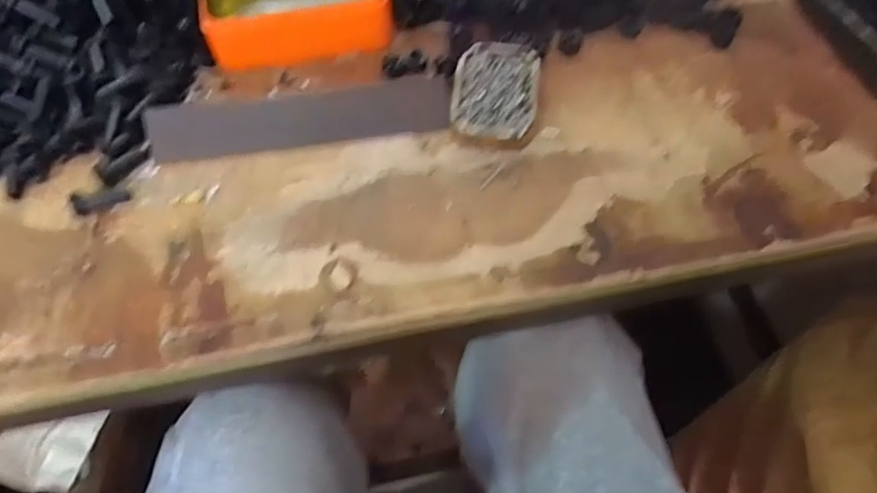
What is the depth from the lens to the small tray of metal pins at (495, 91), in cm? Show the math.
Opposite edges: (495, 42), (495, 139)
Real span across the line of sight ≈ 7.5 cm
Span in the image = 139 − 42 = 97 px
Focal length ≈ 620 px
Depth = focal length × real span / span in the image = 620 × 7.5 / 97 = 47.9 cm
